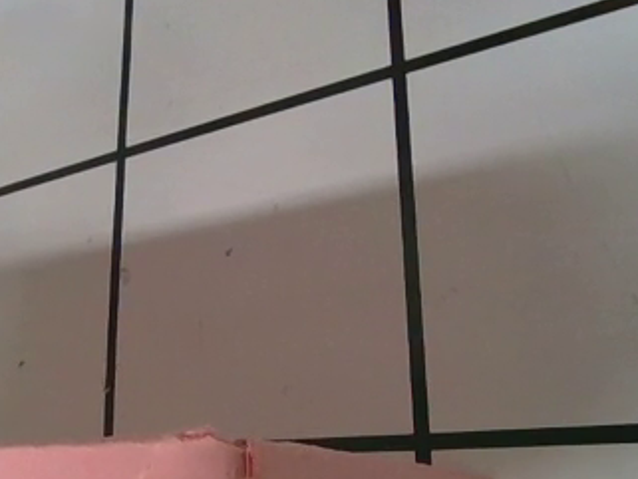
Prompt: Tell me which of the surface at <66, 163> and the surface at <356, 285> sits nearer to the lens.
Response: the surface at <356, 285>

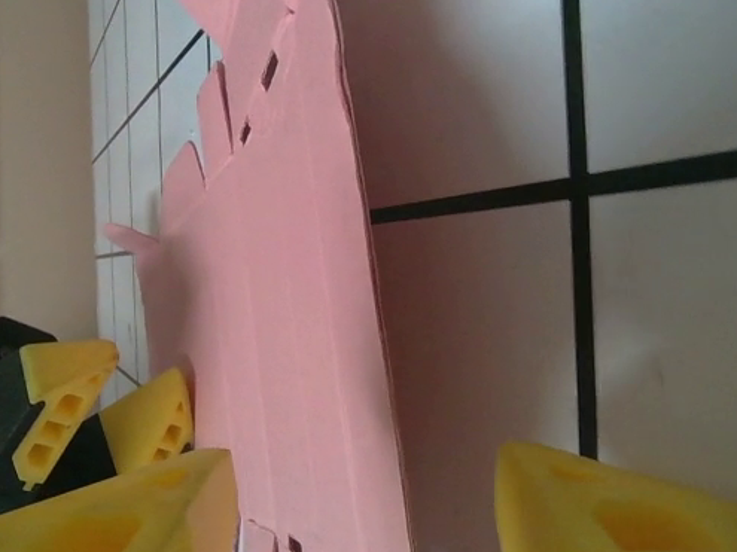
Prompt: Tell me which of the surface at <325, 482> and the surface at <617, 97> sits nearer to the lens.
Response: the surface at <617, 97>

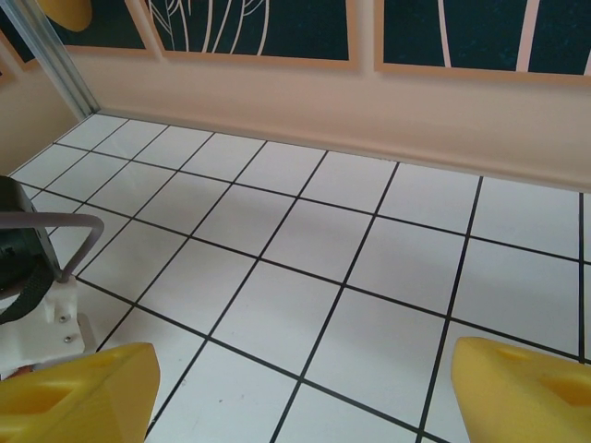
Prompt: Tell me which of the surface at <467, 405> and the surface at <54, 100> sits nearer to the lens.
Response: the surface at <467, 405>

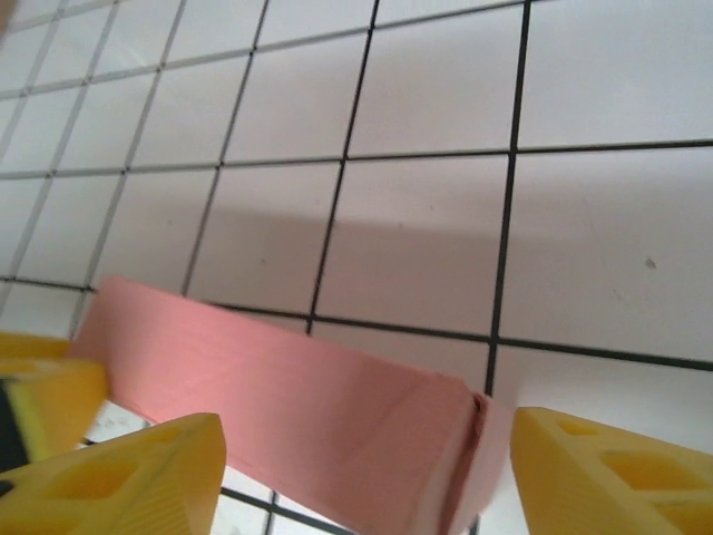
Prompt: Tell me which of the surface at <120, 100> and the surface at <653, 140> sits nearer to the lens.
Response: the surface at <653, 140>

